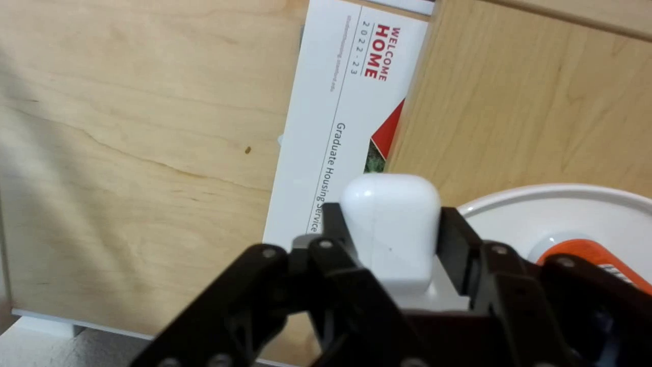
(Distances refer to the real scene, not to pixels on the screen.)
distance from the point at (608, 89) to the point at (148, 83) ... 31.4cm
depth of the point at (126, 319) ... 37.1cm
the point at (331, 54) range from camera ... 26.5cm
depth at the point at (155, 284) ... 35.3cm
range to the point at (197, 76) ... 27.9cm
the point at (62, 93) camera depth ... 28.9cm
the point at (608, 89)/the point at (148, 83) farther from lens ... The point at (148, 83)
